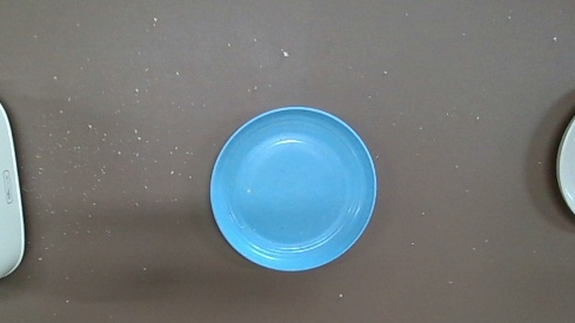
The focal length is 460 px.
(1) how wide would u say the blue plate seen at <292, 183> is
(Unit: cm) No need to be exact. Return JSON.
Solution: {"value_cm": 20}
